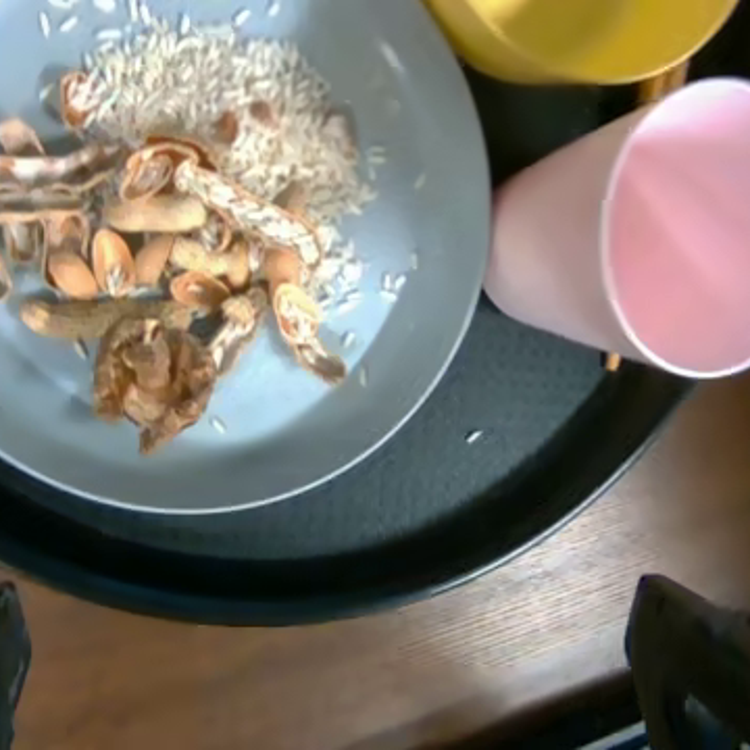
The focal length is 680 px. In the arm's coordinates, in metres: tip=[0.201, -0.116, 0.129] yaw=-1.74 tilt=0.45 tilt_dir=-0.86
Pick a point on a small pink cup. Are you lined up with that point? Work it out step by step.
Small pink cup: at (707, 219)
Spot straight below the gripper: (209, 432)
Error right in the image ≈ 0.152 m
Error up in the image ≈ 0.071 m
Image right, in the arm's axes = (cos(yaw), sin(yaw)) = (cos(-1.74), sin(-1.74)) = (-0.168, -0.986)
Image up, in the arm's axes = (-sin(yaw), cos(yaw)) = (0.986, -0.168)
Move = error right · image right + error up · image up = 0.152 · (-0.168, -0.986) + 0.071 · (0.986, -0.168) = (0.044, -0.162) m
New position = tip + move = (0.201, -0.116) + (0.044, -0.162) = (0.245, -0.278) m
Distance to move = √(0.044² + (-0.162)²) = 0.168 m
Lined up (within 0.02 m)? 0.168 ≥ 0.02, so no
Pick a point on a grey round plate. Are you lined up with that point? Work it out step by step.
Grey round plate: at (288, 436)
Spot straight below the gripper: (209, 432)
Error right in the image ≈ 0.027 m
Error up in the image ≈ -0.003 m
Image right, in the arm's axes = (cos(yaw), sin(yaw)) = (cos(-1.74), sin(-1.74)) = (-0.168, -0.986)
Image up, in the arm's axes = (-sin(yaw), cos(yaw)) = (0.986, -0.168)
Move = error right · image right + error up · image up = 0.027 · (-0.168, -0.986) + (-0.003) · (0.986, -0.168) = (-0.007, -0.026) m
New position = tip + move = (0.201, -0.116) + (-0.007, -0.026) = (0.194, -0.142) m
Distance to move = √((-0.007)² + (-0.026)²) = 0.027 m
Lined up (within 0.02 m)? 0.027 ≥ 0.02, so no
